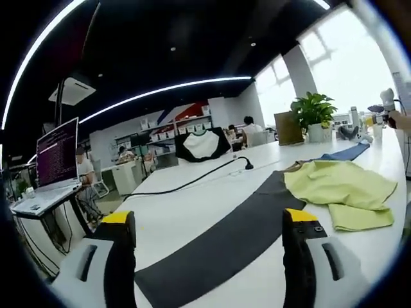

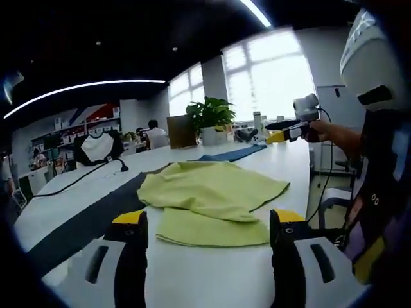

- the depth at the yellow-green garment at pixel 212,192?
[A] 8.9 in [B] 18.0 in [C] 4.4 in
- A
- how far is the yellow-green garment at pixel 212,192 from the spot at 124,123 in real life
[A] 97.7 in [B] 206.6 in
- B
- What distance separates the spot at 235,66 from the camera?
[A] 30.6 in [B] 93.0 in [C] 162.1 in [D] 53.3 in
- B
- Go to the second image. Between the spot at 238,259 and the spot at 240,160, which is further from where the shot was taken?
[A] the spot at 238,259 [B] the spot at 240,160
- B
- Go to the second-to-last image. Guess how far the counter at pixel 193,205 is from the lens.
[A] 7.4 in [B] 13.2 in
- B
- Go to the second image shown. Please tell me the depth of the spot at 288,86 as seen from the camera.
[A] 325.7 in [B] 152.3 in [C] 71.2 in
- C
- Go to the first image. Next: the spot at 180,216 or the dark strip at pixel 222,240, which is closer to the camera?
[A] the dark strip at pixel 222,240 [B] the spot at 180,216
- A
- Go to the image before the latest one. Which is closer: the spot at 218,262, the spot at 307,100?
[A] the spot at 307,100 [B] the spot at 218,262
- B
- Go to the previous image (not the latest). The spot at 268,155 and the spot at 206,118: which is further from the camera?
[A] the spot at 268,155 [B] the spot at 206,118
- B
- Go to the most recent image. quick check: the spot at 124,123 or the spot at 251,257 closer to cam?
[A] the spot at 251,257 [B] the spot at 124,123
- A
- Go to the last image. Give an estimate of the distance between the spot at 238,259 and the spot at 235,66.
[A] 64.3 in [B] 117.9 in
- B
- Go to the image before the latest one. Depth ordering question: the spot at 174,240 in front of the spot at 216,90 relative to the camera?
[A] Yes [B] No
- A
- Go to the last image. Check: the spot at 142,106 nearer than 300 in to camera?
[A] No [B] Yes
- B
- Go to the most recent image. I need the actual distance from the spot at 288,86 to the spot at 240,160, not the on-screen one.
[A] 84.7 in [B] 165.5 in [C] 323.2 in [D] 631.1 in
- A
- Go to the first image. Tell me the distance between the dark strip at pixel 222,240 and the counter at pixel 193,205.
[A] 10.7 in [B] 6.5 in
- B
